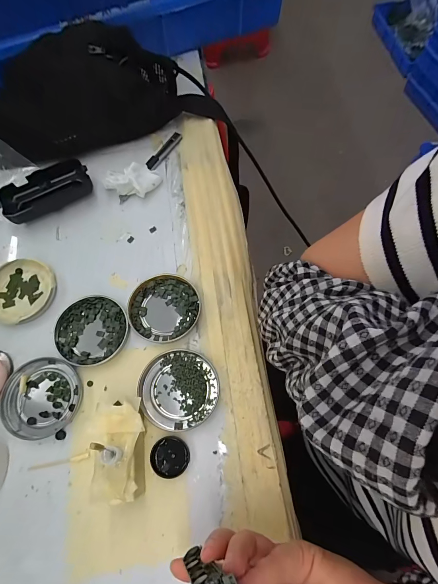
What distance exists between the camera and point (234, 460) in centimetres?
24.7

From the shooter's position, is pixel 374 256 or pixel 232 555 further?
pixel 374 256

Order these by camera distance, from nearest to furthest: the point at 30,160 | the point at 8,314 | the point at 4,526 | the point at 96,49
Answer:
1. the point at 4,526
2. the point at 8,314
3. the point at 96,49
4. the point at 30,160

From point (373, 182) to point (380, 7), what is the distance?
1481mm

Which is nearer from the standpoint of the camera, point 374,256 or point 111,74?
point 374,256

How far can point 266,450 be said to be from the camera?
0.252 metres

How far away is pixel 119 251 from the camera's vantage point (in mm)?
359

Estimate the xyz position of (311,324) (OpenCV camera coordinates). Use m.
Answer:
(0.054, 0.021, 0.168)

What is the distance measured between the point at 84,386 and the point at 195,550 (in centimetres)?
18.2

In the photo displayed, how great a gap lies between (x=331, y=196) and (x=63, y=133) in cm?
143.3

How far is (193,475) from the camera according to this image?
244 millimetres

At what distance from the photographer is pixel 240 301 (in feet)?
1.052

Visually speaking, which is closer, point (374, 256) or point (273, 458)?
point (374, 256)

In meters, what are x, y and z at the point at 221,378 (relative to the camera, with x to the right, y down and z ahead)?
(0.003, 0.092, 0.284)

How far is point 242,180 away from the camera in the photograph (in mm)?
1183

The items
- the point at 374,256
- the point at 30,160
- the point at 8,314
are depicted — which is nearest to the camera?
the point at 374,256

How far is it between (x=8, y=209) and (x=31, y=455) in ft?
0.977

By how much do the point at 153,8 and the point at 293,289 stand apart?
0.468m

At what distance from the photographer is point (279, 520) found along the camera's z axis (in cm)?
22.1

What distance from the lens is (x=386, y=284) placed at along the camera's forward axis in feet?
0.660

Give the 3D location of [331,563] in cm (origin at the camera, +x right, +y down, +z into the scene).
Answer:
(7.4, 17.9, 16.3)

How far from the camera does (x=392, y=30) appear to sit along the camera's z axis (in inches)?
79.04

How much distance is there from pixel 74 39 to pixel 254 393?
44.4cm
